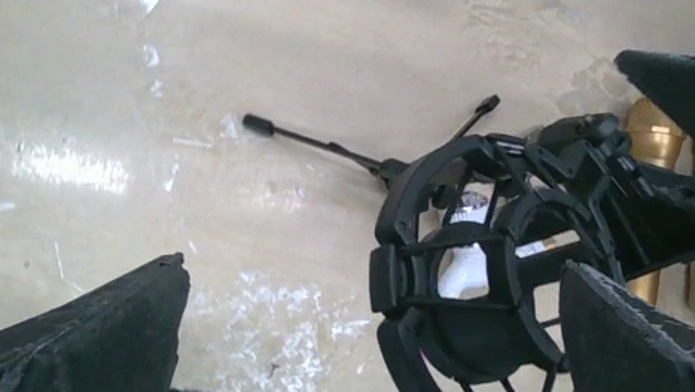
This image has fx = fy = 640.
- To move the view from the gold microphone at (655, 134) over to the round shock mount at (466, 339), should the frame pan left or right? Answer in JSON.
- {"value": "left"}
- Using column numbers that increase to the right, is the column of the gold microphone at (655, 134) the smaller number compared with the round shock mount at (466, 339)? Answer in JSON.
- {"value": "no"}
